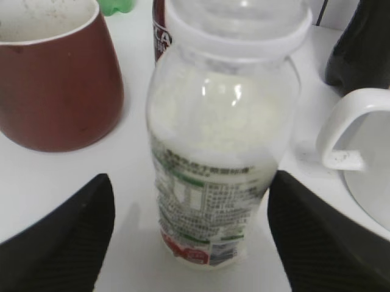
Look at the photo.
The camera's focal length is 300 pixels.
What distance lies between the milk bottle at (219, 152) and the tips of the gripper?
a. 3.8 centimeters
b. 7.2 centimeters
a
